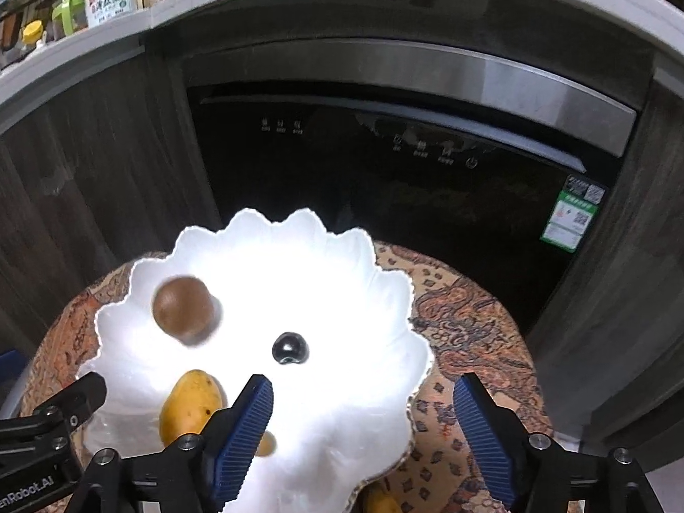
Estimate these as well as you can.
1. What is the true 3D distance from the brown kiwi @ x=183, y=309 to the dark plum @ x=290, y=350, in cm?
9.6cm
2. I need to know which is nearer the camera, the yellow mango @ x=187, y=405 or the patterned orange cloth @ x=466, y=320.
the yellow mango
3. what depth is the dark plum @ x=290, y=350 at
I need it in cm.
24.8cm
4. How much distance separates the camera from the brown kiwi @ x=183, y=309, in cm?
22.8cm
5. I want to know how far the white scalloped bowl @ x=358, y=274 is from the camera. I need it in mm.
270mm
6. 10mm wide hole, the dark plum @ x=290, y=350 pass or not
no
